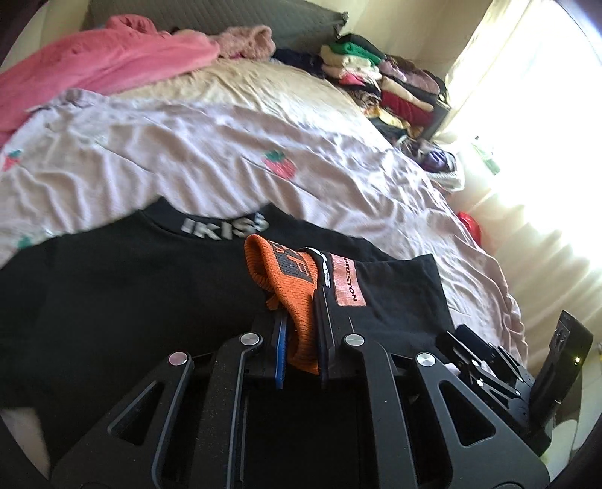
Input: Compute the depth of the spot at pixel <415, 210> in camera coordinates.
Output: Seen from the camera, the spot at pixel <415, 210> lies at a depth of 43 cm.
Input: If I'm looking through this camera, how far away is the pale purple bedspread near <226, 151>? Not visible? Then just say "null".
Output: The pale purple bedspread near <226, 151> has a depth from the camera of 32 cm.
